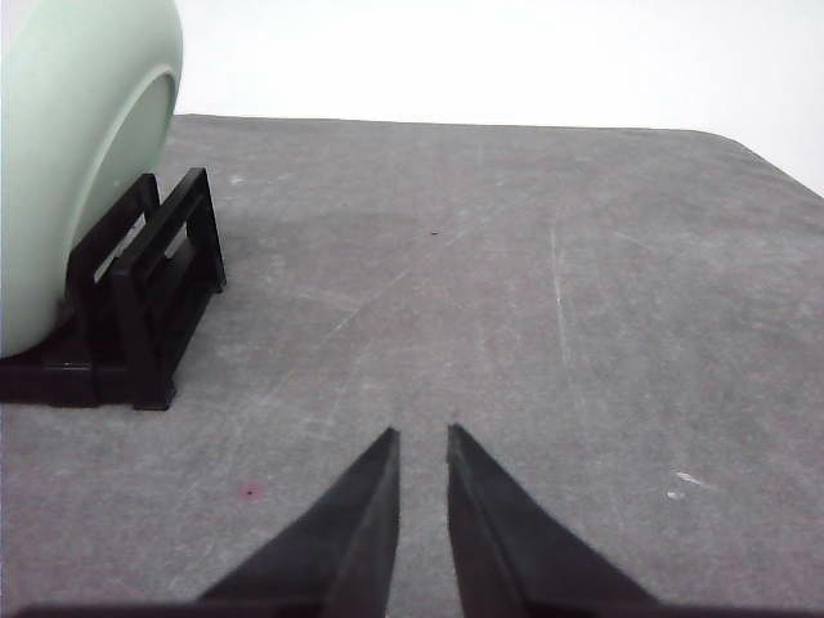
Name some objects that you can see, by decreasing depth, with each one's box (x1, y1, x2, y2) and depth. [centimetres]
- black rack: [0, 169, 225, 409], 25.7 cm
- light green plate: [0, 0, 182, 357], 21.0 cm

